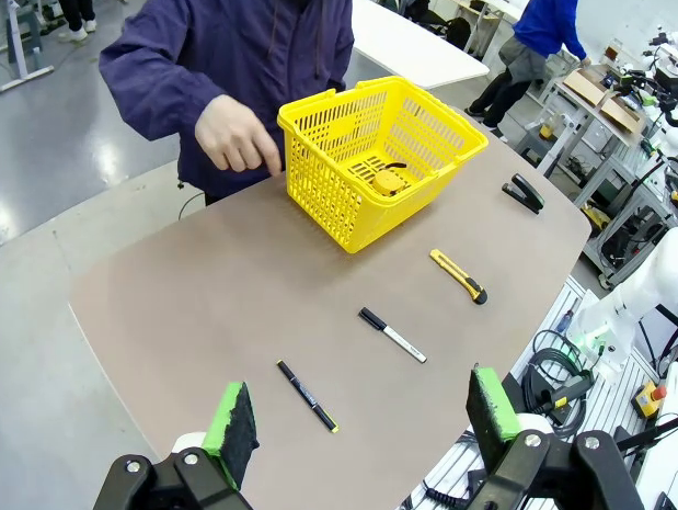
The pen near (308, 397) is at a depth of 0.6 metres.
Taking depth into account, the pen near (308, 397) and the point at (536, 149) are 2.7 metres apart.
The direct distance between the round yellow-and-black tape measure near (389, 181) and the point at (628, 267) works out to 2.2 metres.
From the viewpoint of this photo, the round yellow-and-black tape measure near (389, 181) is 0.8 metres away.
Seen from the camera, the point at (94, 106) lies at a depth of 2.1 metres.
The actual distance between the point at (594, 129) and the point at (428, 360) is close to 2.4 metres.
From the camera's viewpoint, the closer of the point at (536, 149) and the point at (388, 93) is the point at (388, 93).
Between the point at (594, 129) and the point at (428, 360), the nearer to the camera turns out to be the point at (428, 360).
